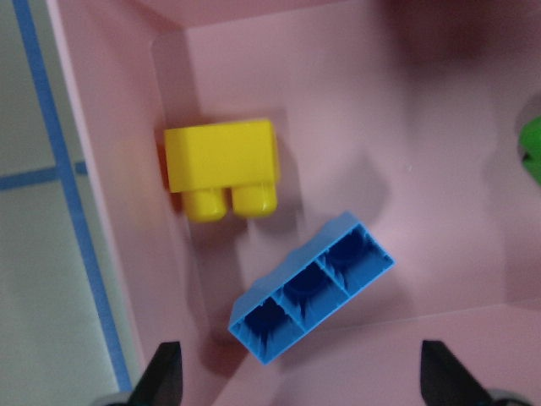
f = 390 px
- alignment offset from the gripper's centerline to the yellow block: left: 5.0 cm, up: 7.7 cm
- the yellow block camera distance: 24.7 cm
